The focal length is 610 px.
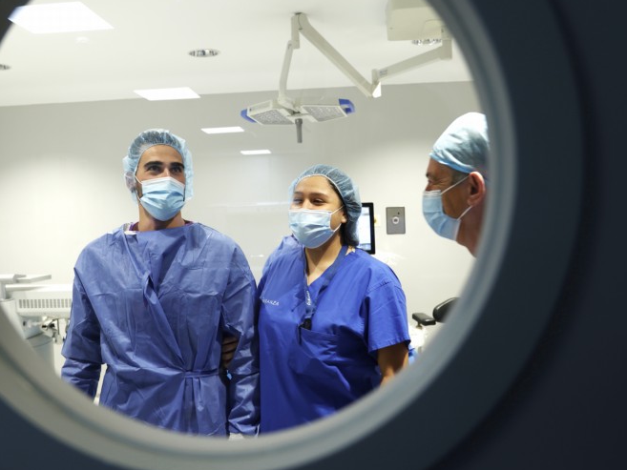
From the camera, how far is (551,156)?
12.8 inches

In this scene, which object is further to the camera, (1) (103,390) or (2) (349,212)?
(2) (349,212)

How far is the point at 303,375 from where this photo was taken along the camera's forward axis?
4.03ft

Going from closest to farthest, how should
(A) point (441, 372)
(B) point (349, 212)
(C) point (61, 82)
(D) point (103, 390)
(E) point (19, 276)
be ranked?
(A) point (441, 372) < (D) point (103, 390) < (B) point (349, 212) < (E) point (19, 276) < (C) point (61, 82)

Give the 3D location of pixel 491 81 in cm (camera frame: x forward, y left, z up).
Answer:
(35, -10, 9)

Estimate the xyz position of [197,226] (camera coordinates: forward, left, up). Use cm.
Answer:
(134, 26, 2)

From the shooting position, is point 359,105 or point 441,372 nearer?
point 441,372

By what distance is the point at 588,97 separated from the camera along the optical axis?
0.33 meters

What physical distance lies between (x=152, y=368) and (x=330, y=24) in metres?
1.84

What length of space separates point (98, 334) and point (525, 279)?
3.69 feet

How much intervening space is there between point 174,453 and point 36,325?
2419mm

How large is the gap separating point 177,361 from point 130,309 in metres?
0.14

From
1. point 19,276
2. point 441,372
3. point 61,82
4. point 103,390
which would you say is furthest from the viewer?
point 61,82

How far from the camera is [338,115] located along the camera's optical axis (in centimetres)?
266

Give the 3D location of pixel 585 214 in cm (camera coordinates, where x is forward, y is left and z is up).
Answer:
(33, -14, 1)

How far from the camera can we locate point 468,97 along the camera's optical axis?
138 inches

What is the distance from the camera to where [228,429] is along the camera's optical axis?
1275mm

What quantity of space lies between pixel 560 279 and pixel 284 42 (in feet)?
8.55

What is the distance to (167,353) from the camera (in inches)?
47.8

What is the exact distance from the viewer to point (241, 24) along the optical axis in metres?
2.50

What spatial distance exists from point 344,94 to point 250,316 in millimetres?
2436

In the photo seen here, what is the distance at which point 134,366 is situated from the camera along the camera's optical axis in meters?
1.20

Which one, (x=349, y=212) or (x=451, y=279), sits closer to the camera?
(x=349, y=212)
